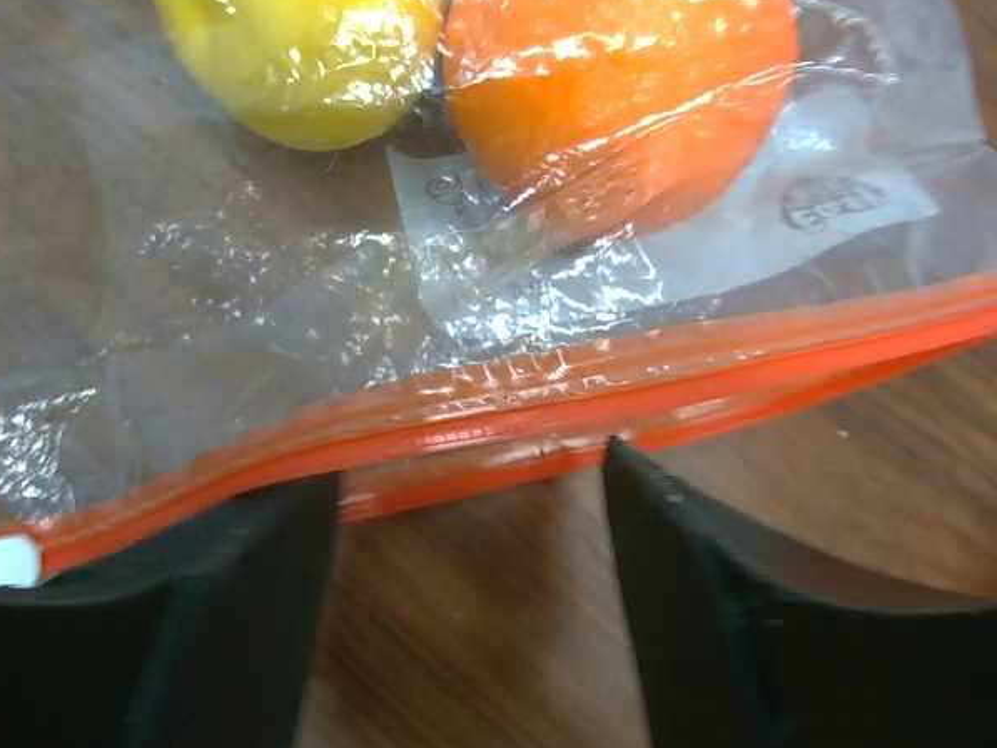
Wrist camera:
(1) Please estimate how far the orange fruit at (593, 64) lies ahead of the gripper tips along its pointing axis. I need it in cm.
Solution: 6.1 cm
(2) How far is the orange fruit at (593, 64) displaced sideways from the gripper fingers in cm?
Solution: right: 2.7 cm
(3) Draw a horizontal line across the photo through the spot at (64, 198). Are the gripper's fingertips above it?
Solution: no
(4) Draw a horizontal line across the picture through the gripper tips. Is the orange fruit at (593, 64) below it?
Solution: no
